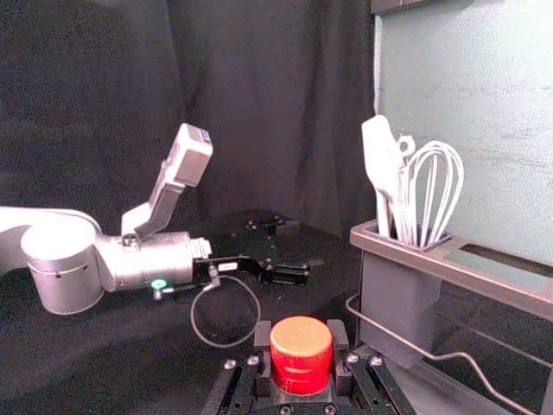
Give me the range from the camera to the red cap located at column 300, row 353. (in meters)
Around 0.131 m.

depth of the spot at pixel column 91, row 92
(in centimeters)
Around 64.5 cm.

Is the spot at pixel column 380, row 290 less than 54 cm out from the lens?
Yes.

